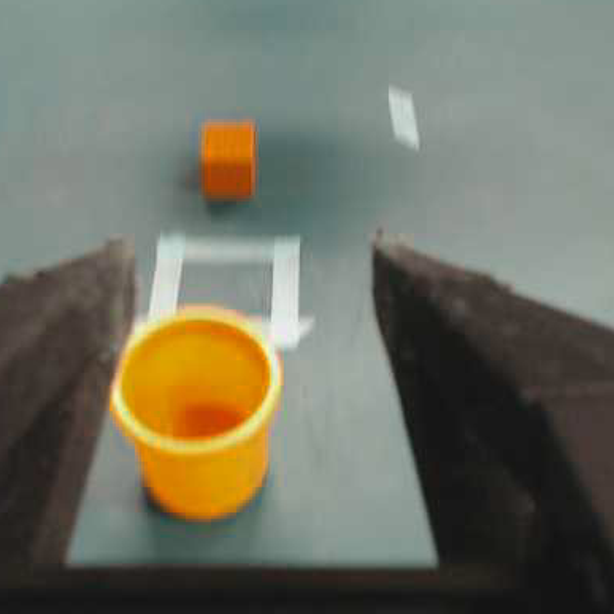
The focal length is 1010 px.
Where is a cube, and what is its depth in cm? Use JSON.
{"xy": [227, 157], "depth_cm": 48.6}
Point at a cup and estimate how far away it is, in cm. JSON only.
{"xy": [197, 411], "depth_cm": 38.6}
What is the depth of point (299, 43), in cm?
61.3
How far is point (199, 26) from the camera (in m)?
0.631
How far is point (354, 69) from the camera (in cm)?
58.9
